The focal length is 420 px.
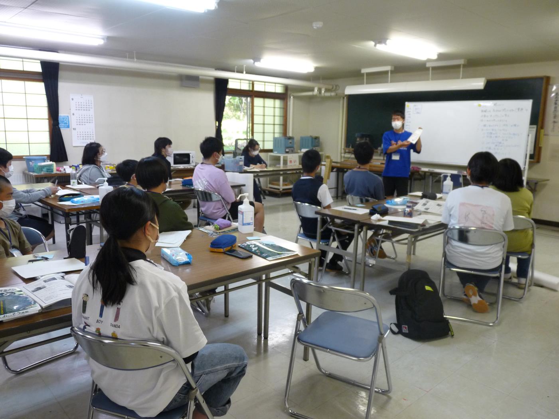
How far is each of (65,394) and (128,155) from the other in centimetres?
564

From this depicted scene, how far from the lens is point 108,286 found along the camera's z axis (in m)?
1.24

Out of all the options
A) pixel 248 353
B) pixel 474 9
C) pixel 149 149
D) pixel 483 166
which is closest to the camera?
pixel 248 353

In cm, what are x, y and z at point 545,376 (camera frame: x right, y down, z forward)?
(151, 95, 236)

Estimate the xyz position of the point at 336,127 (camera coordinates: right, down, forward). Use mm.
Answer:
(1259, -1792, 9141)

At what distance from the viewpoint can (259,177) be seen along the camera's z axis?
7309 millimetres

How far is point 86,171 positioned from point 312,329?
3628 mm

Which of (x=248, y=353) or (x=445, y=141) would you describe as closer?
(x=248, y=353)

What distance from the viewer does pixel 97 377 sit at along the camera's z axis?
1.39 metres

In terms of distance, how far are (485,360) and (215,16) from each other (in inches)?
146

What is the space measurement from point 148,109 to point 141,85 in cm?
42

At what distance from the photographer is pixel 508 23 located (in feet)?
13.4

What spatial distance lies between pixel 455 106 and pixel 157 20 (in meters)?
4.82

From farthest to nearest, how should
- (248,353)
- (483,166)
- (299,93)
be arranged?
(299,93) > (483,166) > (248,353)

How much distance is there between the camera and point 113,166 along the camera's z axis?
21.2ft

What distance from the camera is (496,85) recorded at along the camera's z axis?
253 inches

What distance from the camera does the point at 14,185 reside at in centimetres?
448

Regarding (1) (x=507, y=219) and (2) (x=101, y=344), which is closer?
(2) (x=101, y=344)

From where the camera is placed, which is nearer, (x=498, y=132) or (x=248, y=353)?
(x=248, y=353)

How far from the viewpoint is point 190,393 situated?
53.7 inches

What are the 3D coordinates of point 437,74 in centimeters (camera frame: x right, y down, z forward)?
(275, -236, 727)

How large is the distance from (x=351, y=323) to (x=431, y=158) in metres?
5.79

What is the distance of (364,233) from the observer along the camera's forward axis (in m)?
3.33
